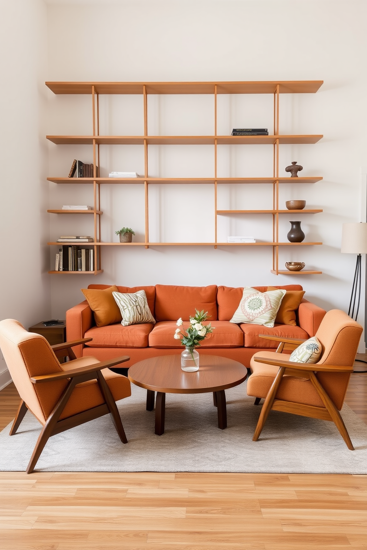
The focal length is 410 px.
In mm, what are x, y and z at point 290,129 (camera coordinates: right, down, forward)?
(1247, -1691, 4719)

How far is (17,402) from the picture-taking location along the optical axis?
11.0 feet

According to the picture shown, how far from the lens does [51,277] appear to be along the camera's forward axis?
4875 millimetres

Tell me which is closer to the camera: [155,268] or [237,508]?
[237,508]

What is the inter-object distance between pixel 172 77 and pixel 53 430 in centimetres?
400

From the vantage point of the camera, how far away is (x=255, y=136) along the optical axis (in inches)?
174

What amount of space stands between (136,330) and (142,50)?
3.24 m

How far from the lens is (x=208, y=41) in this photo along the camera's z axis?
184 inches

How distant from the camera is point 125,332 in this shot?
3.86m

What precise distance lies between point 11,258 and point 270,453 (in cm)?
287

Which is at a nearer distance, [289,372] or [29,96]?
[289,372]

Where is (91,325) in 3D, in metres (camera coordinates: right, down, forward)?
(-0.94, 0.52, 4.11)

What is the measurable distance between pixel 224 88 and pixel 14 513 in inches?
170

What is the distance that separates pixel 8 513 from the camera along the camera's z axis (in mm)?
1942

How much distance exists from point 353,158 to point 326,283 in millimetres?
1488

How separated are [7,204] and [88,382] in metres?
2.11

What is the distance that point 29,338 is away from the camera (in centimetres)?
219

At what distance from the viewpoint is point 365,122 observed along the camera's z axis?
4684 millimetres

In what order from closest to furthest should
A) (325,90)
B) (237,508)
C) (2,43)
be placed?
(237,508)
(2,43)
(325,90)

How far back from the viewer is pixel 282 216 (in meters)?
4.80

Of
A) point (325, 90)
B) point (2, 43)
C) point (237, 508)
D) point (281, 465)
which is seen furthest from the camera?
point (325, 90)

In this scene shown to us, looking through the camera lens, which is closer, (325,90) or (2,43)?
(2,43)

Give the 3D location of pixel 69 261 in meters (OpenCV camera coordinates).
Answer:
(-1.29, -0.15, 4.59)
